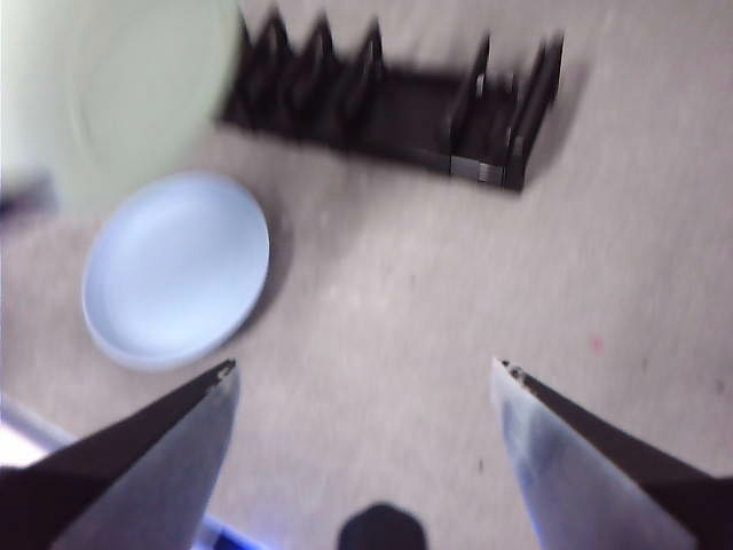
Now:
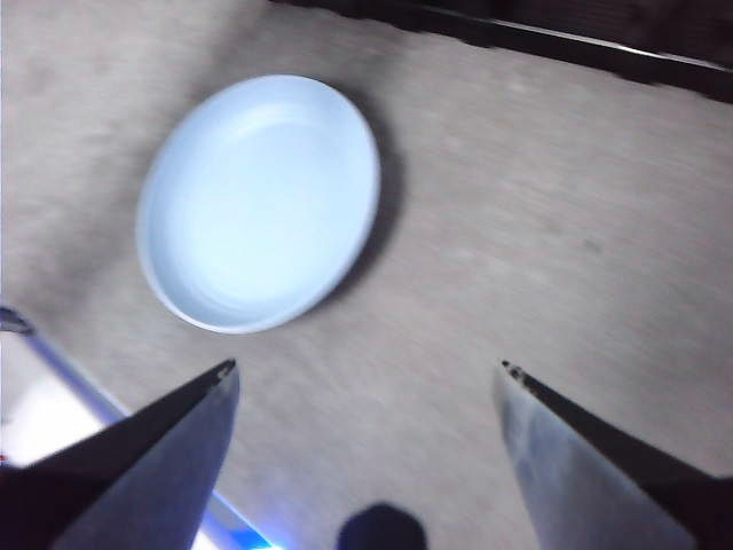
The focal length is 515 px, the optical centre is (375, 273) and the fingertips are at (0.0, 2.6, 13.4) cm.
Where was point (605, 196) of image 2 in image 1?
[419, 247]
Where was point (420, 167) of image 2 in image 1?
[301, 235]
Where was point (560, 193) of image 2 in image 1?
[392, 247]
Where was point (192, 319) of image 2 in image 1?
[129, 358]
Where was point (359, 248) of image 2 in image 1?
[259, 292]
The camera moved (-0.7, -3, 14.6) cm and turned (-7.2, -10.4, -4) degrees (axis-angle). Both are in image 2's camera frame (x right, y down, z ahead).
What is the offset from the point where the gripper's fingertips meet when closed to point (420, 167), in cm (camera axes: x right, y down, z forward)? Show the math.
In image 1: (301, 235)
Lens distortion: small
Corrected for the turn = (301, 235) rotated by (7.2, 10.4, 4) degrees = (400, 168)
Shift in x = 400 - 420 = -20 px
Pixels from centre = 400 - 375 = 25 px
Depth = (focal length * move right - pixels from centre * move ahead) / shift = (515 * (-0.7) - 25 * 14.6) / (-20) = (-360.5 - 365) / (-20) = -725.5 / (-20) = 36.3 cm
Right of the camera = (x - centre x) * depth / focal length = (420 - 375) * 36.3 / 515 = 3.2 cm
Down from the camera = (y - centre y) * depth / focal length = (167 - 273) * 36.3 / 515 = -7.5 cm
Offset = (right, down, depth) - fingertips = (3.2, -7.5, 36.3) - (0.0, 2.6, 13.4) = (3.2, -10.1, 22.9) cm
Is that point where the fingertips would close? no
